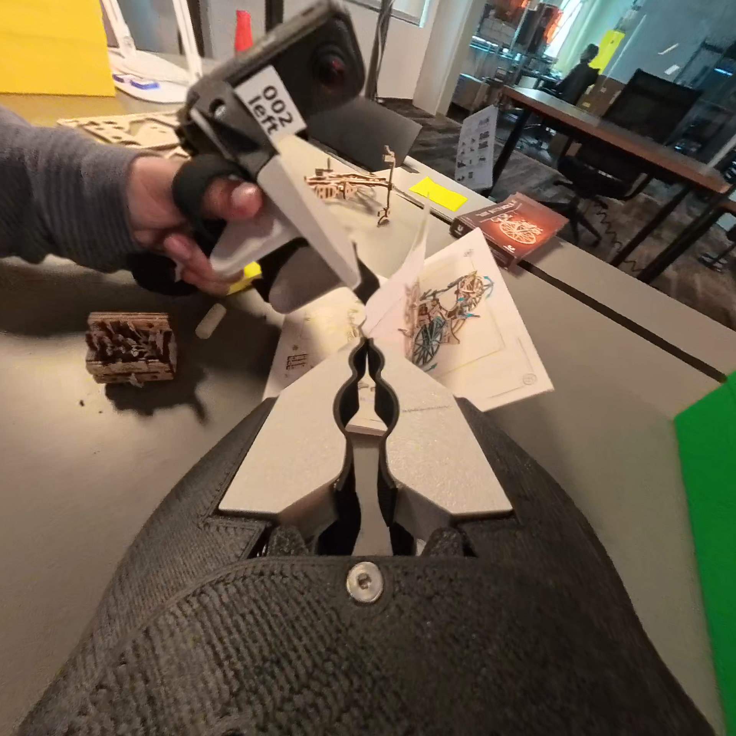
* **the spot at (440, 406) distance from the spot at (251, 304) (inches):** 7
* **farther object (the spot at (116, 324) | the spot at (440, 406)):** spot at (116, 324)
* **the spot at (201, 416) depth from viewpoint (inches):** 7
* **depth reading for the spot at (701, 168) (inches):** 64
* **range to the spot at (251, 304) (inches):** 9
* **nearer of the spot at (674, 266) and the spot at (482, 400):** spot at (482, 400)
